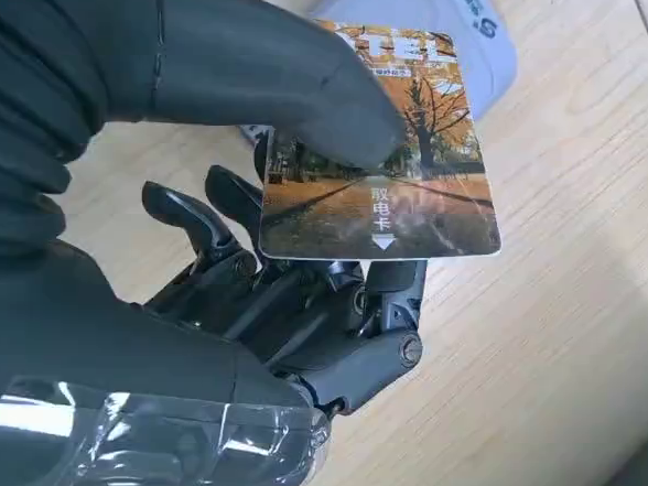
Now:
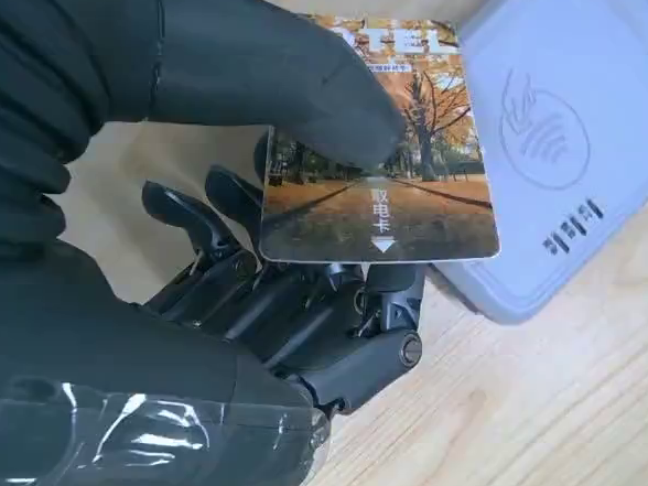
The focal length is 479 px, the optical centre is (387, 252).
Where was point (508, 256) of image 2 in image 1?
hidden
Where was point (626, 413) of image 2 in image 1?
[445, 307]
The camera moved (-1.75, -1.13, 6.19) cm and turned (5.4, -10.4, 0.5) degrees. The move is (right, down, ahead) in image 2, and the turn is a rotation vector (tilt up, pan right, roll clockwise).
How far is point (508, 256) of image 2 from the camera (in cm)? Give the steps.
In image 1: hidden, so can't triangulate
Depth by eye ~ 15.3 cm
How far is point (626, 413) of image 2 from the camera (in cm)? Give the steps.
In image 1: (445, 307)
Lens distortion: small
With the camera's turn undone = (445, 307) rotated by (-5.4, 10.4, -0.5) degrees = (539, 356)
Disparity in x = 539 - 626 = -87 px
Pixels from centre = 539 - 387 = 152 px
Depth = (focal length * move right - pixels from centre * move ahead) / disparity = (479 * (-1.75) - 152 * 6.19) / (-87) = (-838.25 - 940.88) / (-87) = -1779.13 / (-87) = 20.4 cm
